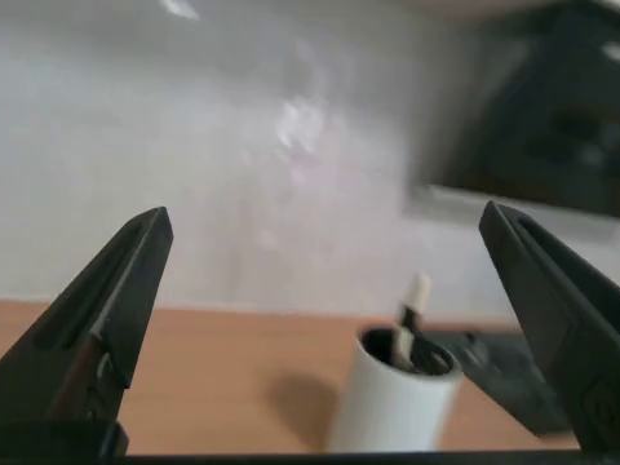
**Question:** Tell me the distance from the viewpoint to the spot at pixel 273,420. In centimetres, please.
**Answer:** 67.5 cm.

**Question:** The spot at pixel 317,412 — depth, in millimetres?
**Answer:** 719 mm.

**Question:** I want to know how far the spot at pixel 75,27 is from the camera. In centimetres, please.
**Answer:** 75.9 cm.

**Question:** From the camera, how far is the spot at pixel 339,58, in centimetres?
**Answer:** 95.2 cm.

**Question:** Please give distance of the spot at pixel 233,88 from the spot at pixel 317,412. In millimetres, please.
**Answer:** 667 mm.

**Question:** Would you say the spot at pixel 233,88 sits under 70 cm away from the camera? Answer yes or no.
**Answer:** No.

